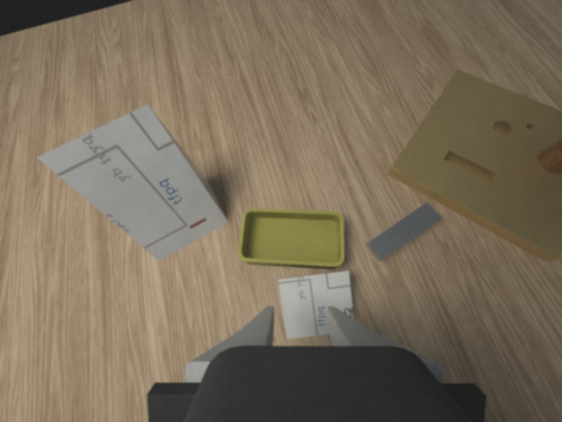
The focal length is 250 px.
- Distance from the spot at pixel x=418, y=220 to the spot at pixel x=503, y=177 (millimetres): 87
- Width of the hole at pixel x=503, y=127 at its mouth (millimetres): 16
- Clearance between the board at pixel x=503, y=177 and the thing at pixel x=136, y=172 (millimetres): 165
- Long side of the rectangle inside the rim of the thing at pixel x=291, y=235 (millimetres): 84
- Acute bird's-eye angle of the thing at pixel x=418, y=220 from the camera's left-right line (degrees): 33
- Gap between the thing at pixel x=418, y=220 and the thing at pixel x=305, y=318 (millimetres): 32
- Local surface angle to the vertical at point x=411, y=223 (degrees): 90
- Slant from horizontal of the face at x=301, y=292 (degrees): 27
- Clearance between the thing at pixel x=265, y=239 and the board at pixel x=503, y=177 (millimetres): 71
